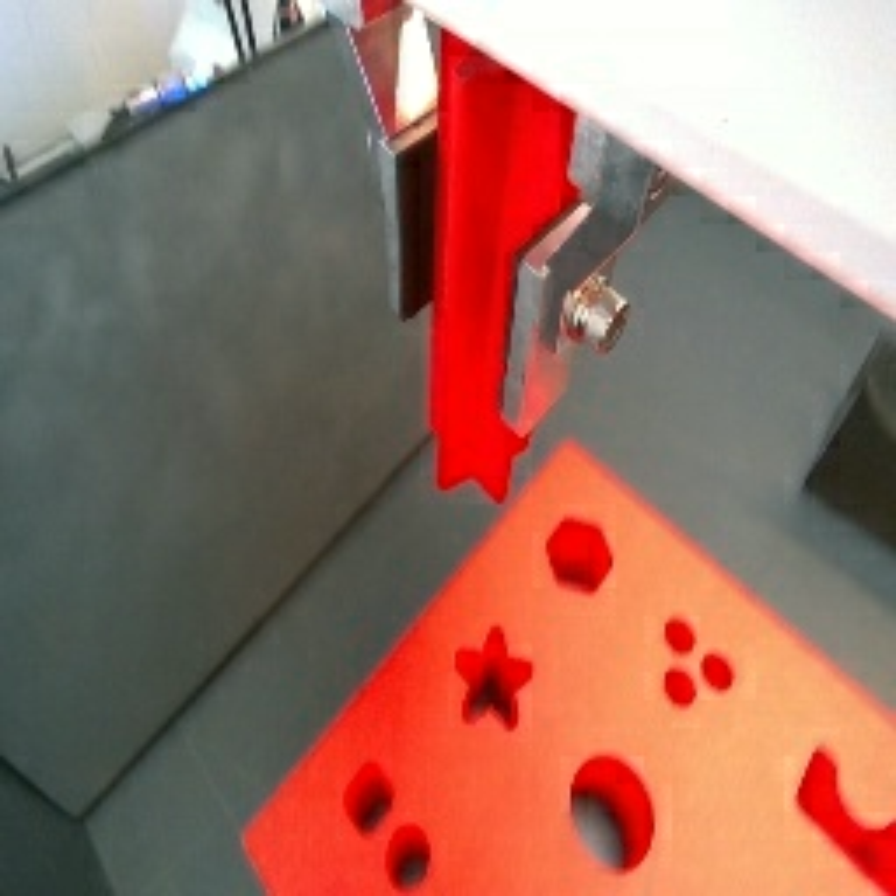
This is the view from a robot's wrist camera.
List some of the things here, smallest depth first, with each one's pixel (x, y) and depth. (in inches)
red board with holes: [589, 701], 10.1 in
black block: [855, 470], 13.3 in

